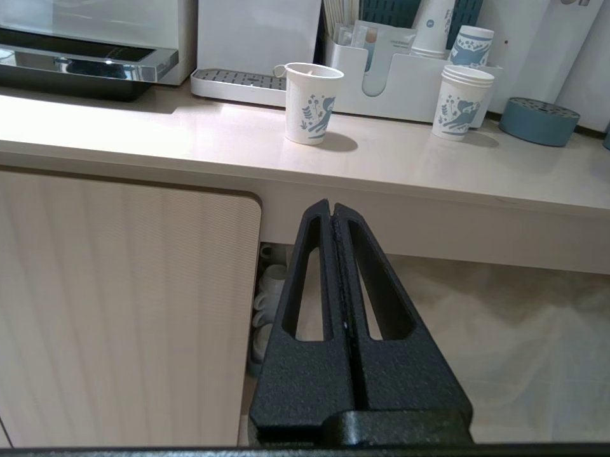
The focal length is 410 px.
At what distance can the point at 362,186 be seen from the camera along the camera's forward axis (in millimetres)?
493

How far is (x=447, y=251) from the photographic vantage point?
55.8cm

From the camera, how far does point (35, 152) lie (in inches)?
17.57

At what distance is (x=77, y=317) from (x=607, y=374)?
98.0 centimetres

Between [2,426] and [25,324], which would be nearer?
[25,324]

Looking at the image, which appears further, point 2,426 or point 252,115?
point 2,426

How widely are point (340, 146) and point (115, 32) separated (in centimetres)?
38.8

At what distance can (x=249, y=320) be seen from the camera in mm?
592

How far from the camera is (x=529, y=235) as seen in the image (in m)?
0.548

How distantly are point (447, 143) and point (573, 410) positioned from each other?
2.002ft

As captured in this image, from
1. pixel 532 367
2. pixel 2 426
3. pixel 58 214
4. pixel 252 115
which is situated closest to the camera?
pixel 58 214

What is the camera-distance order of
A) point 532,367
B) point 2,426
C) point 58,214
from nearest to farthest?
point 58,214 < point 2,426 < point 532,367

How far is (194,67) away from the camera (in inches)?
28.27

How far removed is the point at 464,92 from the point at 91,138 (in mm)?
511

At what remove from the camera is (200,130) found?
1.781 ft

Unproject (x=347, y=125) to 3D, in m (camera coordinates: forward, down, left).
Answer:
(0.642, -0.158, -0.066)

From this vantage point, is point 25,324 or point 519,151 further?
point 519,151

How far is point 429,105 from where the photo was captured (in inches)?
27.21

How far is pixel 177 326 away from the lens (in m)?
0.589

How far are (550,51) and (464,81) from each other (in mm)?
262

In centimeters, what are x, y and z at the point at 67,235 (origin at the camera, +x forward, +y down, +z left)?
(49.8, 0.9, 28.8)

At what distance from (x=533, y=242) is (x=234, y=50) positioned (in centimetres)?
54.3

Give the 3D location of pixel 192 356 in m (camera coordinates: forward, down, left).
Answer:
(0.626, 0.194, 0.171)
